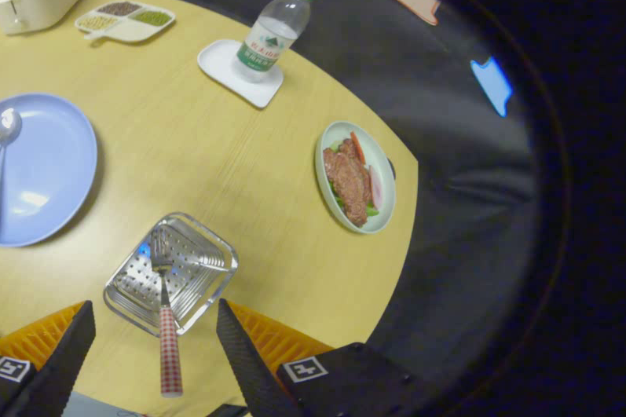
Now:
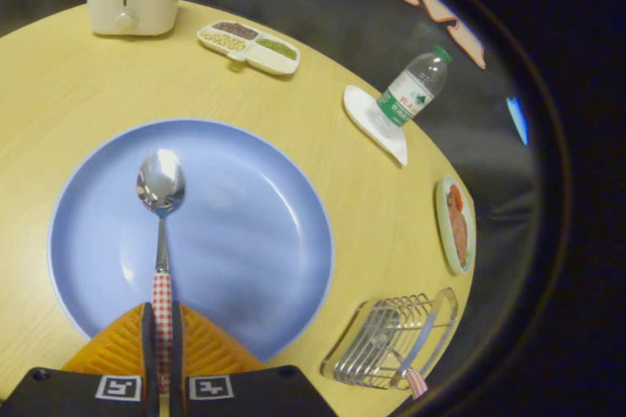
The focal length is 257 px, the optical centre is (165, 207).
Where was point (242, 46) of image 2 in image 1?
[110, 24]
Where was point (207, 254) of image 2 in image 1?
[22, 177]
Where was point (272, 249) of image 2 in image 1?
[61, 173]
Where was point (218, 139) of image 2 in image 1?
[42, 106]
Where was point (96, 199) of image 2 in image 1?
out of view
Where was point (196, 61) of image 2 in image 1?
[68, 44]
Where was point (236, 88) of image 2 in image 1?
[90, 60]
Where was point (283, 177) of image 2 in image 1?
[78, 125]
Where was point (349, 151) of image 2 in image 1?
[178, 99]
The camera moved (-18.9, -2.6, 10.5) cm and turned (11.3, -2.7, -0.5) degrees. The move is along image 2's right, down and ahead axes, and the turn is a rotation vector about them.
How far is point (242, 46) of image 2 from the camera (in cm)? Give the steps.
Match in image 1: (110, 24)
Lens distortion: too large to triangulate
Depth by eye ≈ 29.5 cm
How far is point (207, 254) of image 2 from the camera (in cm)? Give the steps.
Match in image 1: (22, 177)
Lens distortion: too large to triangulate
Depth by eye ≈ 18.0 cm
